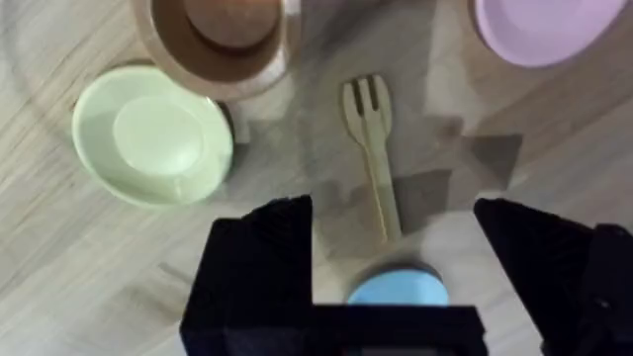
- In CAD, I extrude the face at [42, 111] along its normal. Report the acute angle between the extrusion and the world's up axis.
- 0 degrees
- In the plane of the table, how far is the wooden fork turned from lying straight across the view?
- 73 degrees
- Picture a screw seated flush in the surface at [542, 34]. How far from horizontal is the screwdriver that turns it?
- 75 degrees
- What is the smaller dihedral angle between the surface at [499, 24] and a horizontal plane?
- 21 degrees
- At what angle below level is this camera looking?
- 61 degrees
